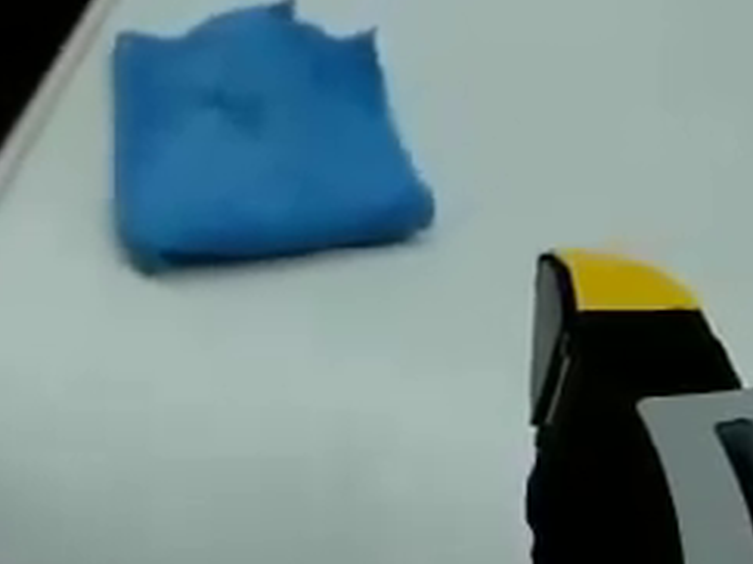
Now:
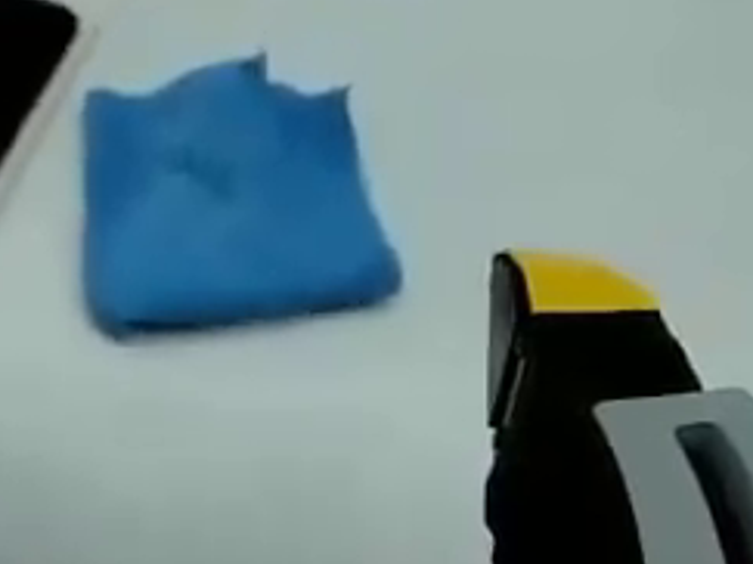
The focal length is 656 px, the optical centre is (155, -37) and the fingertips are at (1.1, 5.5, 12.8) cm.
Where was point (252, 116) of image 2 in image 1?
[282, 55]
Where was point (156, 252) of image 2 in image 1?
[189, 186]
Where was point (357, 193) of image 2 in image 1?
[388, 130]
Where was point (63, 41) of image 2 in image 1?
out of view
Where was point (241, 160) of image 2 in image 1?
[273, 98]
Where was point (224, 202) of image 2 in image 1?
[257, 139]
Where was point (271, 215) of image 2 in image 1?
[303, 151]
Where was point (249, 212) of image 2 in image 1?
[282, 148]
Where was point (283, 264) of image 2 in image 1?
[316, 199]
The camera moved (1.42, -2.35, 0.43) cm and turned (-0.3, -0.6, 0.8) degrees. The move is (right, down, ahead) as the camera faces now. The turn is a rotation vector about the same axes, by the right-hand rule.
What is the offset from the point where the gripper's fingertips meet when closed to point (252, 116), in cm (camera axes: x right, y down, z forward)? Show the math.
In image 1: (282, 55)
Lens distortion: small
With the camera's turn undone = (282, 55) rotated by (0.3, 0.6, -0.8) degrees = (290, 50)
Disparity in y = 50 - 116 = -66 px
Pixels from centre = 50 - (-37) = 87 px
Depth = (focal length * move down - pixels from centre * move ahead) / disparity = (656 * (-2.35) - 87 * 0.43) / (-66) = (-1541.6 - 37.41) / (-66) = -1579.01 / (-66) = 23.9 cm
Right of the camera = (x - centre x) * depth / focal length = (252 - 155) * 23.9 / 656 = 3.5 cm
Down from the camera = (y - centre y) * depth / focal length = (116 - (-37)) * 23.9 / 656 = 5.6 cm
Offset = (right, down, depth) - fingertips = (3.5, 5.6, 23.9) - (1.1, 5.5, 12.8) = (2.4, 0.1, 11.1) cm
Would closing now pinch that exact spot? no
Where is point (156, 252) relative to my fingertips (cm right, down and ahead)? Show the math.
In image 1: (189, 186)
Lens distortion: too large to triangulate
Estimated depth: about 19.4 cm
Right of the camera: about 0.0 cm
Down from the camera: about 9.2 cm
Offset = (right, down, depth) - fingertips = (0.0, 9.2, 19.4) - (1.1, 5.5, 12.8) = (-1.1, 3.7, 6.6) cm
Would closing now pinch that exact spot? no
